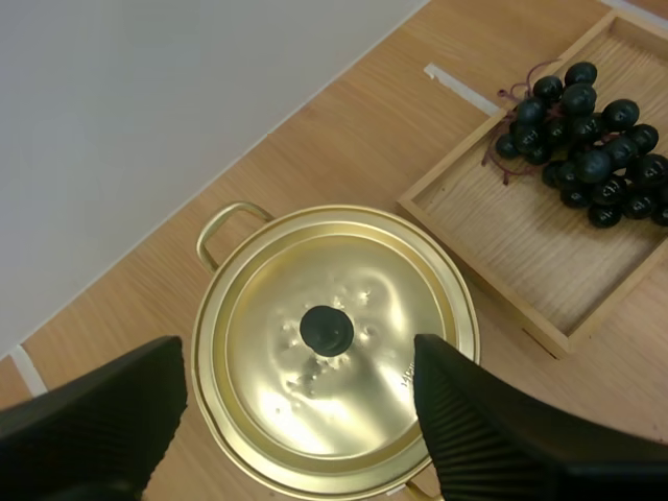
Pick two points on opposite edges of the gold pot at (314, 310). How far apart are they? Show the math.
Real size ≈ 16.8 cm
Opposite edges: (193, 348), (478, 357)
Apparent size = √((478 − 193)² + (357 − 348)²) = 285 px
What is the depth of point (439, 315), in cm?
23.8
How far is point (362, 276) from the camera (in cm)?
25.0
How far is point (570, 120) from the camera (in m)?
0.282
